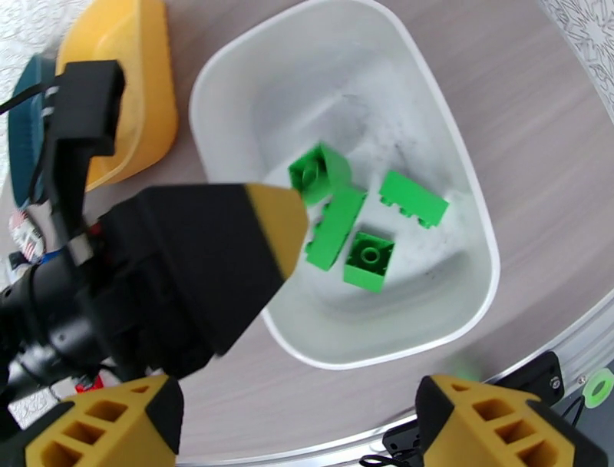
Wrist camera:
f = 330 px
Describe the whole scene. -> A white bin holding four green toy bricks sits on a greyish wood-look surface. A black device with a yellow tip reaches in from the left, and two yellow-and-black gripper fingers show at the bottom edge. A yellow-orange tub and a teal container are at the upper left.
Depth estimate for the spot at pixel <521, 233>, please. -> 21.7 cm
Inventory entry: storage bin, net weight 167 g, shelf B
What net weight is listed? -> The listed net weight is 167 g.
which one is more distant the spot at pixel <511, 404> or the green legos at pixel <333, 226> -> the green legos at pixel <333, 226>
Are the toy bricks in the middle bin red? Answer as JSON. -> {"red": false, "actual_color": "green"}
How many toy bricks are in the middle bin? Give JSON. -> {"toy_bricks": 4}
